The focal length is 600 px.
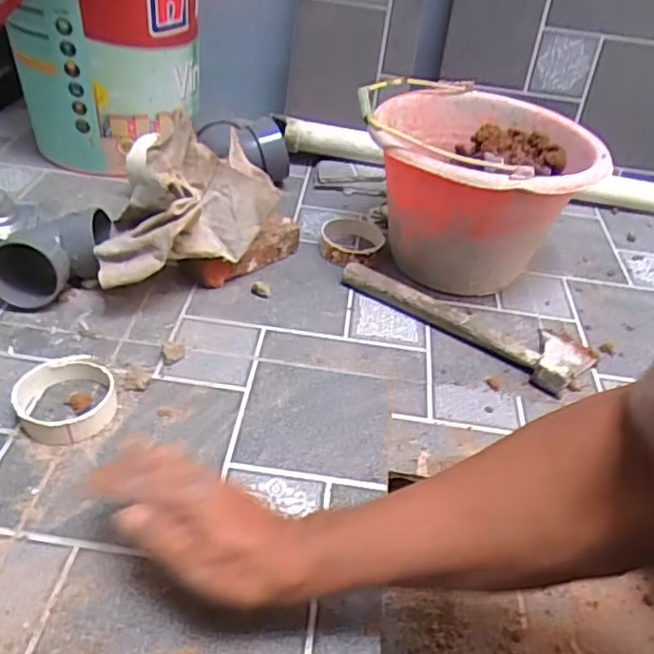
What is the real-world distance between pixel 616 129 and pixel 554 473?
883 mm

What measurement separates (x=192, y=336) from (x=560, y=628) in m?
0.483

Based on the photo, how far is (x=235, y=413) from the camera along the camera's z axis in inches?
24.28

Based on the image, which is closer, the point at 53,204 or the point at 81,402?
the point at 81,402

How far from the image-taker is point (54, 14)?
0.800 meters

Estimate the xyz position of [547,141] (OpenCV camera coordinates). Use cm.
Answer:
(31.1, -26.3, 85.2)

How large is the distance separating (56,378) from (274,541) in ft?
1.098

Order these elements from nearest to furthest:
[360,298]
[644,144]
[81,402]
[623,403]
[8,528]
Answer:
1. [623,403]
2. [8,528]
3. [81,402]
4. [360,298]
5. [644,144]

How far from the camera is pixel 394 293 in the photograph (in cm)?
76.5

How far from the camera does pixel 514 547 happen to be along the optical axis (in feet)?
1.212

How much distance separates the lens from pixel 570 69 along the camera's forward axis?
41.31 inches

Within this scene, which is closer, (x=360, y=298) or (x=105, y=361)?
(x=105, y=361)

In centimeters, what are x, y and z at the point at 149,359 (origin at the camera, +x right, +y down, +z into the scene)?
(-19.3, 3.6, 65.8)

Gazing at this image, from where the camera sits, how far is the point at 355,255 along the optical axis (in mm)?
827

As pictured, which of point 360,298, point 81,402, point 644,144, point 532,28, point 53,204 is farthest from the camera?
point 532,28

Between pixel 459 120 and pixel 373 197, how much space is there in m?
0.184

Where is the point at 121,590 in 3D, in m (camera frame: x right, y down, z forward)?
(-0.161, 0.207, 0.472)

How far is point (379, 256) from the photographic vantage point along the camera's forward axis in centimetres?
83.5

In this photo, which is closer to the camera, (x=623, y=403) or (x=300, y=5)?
(x=623, y=403)

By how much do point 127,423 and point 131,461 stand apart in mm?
55

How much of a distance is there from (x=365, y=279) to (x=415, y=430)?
9.24 inches

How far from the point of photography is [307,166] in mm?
1018

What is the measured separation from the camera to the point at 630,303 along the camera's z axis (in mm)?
855
